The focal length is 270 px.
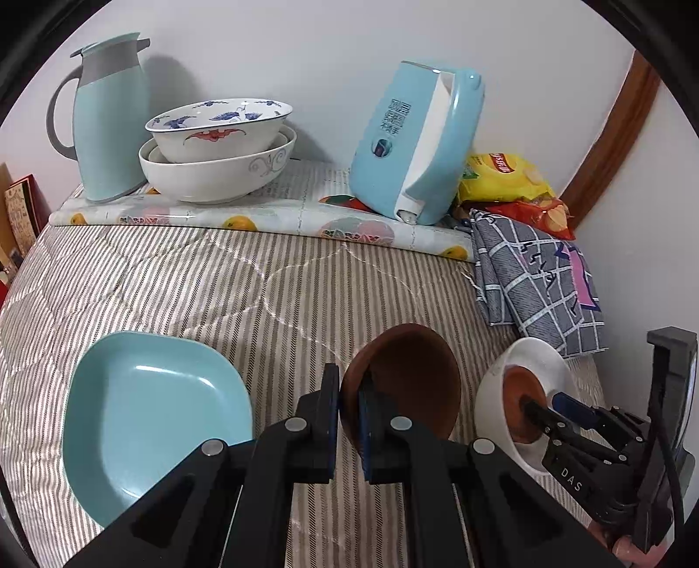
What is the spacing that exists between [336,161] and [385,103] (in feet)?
0.538

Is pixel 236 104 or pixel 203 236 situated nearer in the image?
pixel 203 236

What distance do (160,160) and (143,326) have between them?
189 millimetres

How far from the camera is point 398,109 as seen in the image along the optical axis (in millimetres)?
231

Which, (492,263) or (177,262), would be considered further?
(492,263)

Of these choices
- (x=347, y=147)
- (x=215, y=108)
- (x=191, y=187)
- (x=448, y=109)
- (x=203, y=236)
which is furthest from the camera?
(x=347, y=147)

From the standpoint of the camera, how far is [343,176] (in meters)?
0.372

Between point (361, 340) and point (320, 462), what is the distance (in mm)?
165

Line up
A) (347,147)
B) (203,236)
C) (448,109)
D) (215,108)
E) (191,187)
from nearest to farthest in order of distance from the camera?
(448,109)
(191,187)
(203,236)
(215,108)
(347,147)

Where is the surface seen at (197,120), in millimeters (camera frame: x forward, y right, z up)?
(268, -208, 258)

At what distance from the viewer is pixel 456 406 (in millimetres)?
121

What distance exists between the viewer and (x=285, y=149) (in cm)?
24.5

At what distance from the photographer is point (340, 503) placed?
0.150 meters

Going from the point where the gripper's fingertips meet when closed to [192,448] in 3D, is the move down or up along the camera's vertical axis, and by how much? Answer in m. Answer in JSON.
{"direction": "down", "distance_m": 0.061}

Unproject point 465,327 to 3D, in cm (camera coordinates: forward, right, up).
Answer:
(26.1, 12.7, -2.5)

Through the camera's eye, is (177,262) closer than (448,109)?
No

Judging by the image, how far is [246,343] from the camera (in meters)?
0.202

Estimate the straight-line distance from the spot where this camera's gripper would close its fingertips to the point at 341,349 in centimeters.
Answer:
8.8

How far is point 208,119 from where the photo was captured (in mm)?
278

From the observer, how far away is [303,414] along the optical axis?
3.28 inches

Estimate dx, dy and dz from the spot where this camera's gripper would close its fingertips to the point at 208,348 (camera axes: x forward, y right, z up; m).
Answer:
(0.018, -0.084, 0.008)

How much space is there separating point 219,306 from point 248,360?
56 millimetres

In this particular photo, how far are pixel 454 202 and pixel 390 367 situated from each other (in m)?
0.316

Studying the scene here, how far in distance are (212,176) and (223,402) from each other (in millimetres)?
198

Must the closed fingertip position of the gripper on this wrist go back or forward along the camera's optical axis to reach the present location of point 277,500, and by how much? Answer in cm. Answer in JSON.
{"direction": "back", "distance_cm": 8.4}

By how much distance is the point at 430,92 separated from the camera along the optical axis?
198 mm

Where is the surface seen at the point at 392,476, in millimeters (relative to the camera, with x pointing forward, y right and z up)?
(63, 13, -48)
